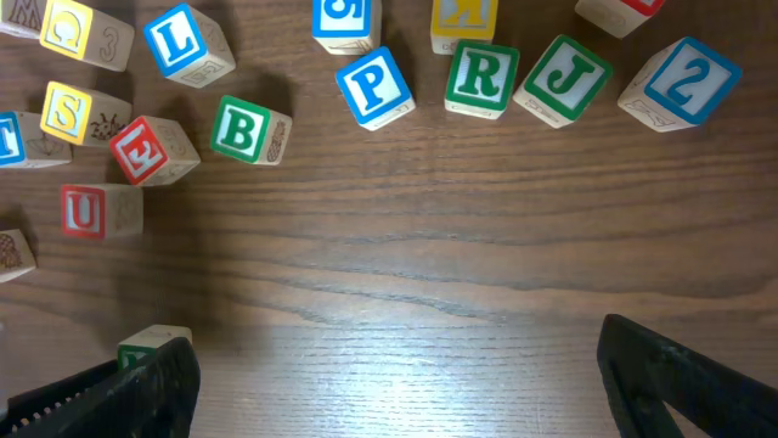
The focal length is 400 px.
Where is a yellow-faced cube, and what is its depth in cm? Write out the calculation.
Position in the image: (85, 116)
Edges: (79, 145), (91, 91)
Size in pixels = √((91 − 79)² + (145 − 91)²) = 55 px
True size ≈ 3.2 cm
Depth = focal length × true size / size in pixels = 400 × 3.2 / 55 = 23.3 cm
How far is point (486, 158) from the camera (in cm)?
22.0
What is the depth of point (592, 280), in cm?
21.8
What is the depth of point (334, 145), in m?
0.233
